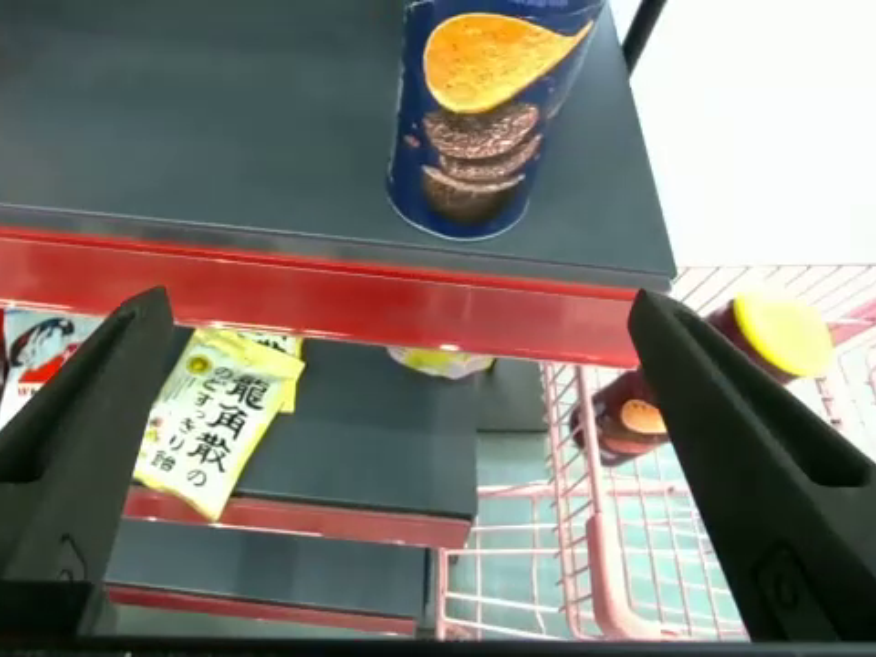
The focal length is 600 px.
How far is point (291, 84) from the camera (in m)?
0.313
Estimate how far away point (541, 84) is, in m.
0.191
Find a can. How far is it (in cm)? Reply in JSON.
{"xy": [493, 52], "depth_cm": 18.5}
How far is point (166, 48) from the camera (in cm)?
32.7
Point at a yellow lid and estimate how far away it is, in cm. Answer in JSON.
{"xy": [782, 325], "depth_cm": 38.6}
